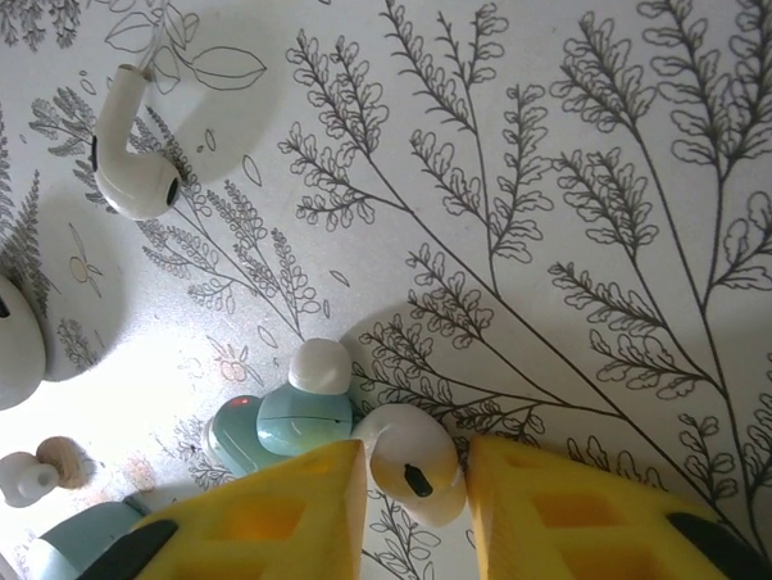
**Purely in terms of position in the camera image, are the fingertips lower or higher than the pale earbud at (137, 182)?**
lower

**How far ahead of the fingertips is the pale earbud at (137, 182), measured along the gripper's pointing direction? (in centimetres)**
approx. 4 cm

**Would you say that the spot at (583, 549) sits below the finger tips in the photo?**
yes

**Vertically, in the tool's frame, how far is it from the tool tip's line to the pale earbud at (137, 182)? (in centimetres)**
4 cm up

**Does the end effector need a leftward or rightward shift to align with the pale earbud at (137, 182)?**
left

